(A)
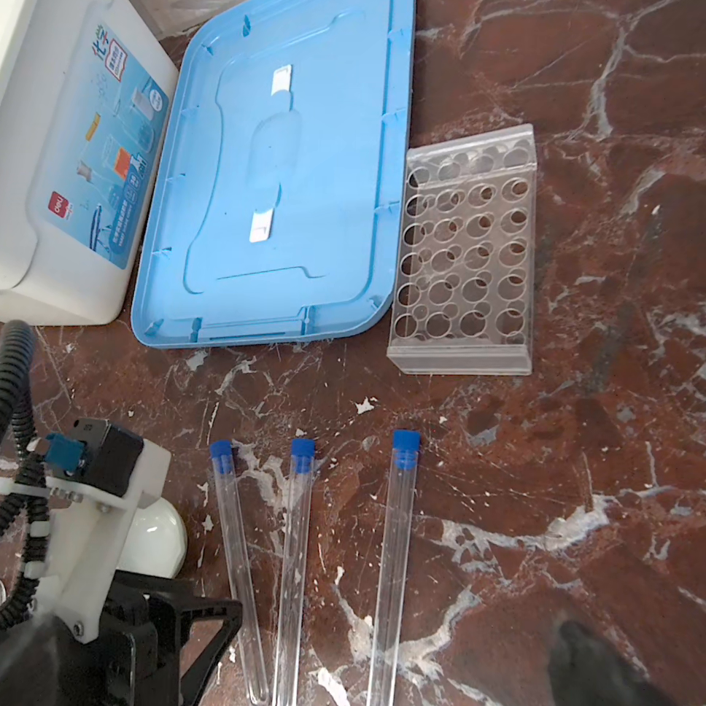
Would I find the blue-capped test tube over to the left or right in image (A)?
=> Left.
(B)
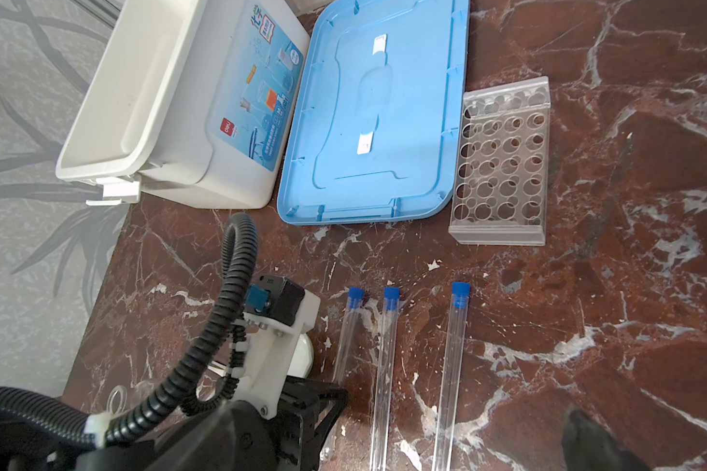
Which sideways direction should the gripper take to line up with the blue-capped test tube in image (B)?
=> Right.
